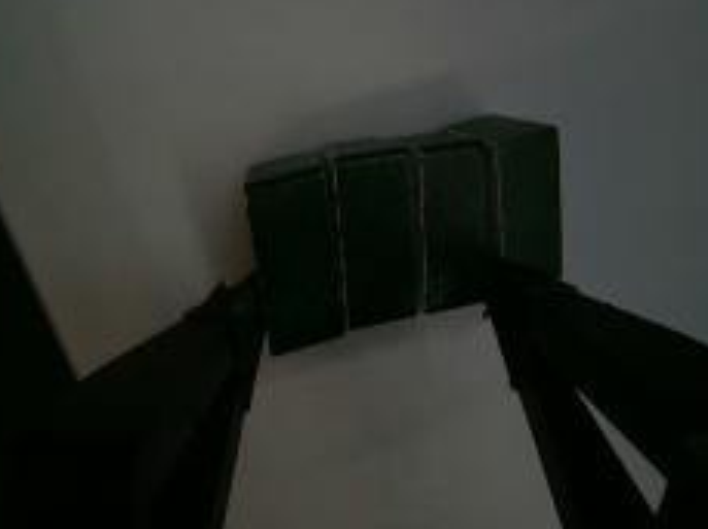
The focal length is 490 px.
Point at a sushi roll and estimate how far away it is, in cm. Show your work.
Position in the image: (412, 233)
Endpoints: (341, 236), (415, 236)
Size in pixels = 415 − 341 = 74 px
Real size ≈ 2.2 cm
Distance from the camera = focal length × real size ÷ size in pixels = 490 × 2.2 ÷ 74 = 14.6 cm
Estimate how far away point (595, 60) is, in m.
0.202
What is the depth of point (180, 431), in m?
0.087
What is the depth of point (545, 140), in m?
0.143
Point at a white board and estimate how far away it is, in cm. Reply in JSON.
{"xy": [233, 23], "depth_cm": 16.5}
